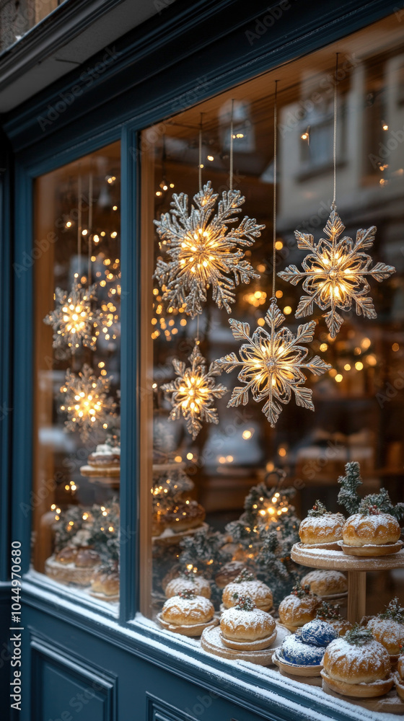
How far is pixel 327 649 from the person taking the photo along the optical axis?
196cm

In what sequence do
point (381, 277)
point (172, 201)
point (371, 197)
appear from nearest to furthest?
1. point (381, 277)
2. point (172, 201)
3. point (371, 197)

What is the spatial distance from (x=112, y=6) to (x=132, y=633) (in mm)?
2300

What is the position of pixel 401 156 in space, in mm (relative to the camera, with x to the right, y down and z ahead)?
(898, -917, 3033)

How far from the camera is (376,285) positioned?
327 centimetres

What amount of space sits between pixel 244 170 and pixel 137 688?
2.07 metres

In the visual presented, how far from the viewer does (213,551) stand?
2863mm

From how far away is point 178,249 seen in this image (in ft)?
8.46

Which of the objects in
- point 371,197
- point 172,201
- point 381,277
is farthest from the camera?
point 371,197

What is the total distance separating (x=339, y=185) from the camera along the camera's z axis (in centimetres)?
331

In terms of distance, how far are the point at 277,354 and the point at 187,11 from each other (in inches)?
47.2

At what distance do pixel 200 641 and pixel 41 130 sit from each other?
2.44 meters

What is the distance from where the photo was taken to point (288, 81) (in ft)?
7.81

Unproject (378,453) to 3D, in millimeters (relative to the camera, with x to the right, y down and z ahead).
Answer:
(771, 408, 2947)

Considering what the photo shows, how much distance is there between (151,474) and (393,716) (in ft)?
4.31

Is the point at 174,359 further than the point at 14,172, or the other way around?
the point at 14,172

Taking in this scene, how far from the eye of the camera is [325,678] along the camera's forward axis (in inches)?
76.2

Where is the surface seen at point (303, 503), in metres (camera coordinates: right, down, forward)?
(0.43, 0.60, 2.84)

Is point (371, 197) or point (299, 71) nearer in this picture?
point (299, 71)

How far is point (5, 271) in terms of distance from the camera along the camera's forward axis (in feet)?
11.6

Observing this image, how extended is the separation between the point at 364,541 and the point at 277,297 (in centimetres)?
173

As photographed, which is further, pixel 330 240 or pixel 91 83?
pixel 91 83

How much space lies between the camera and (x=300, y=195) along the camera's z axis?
11.1 ft
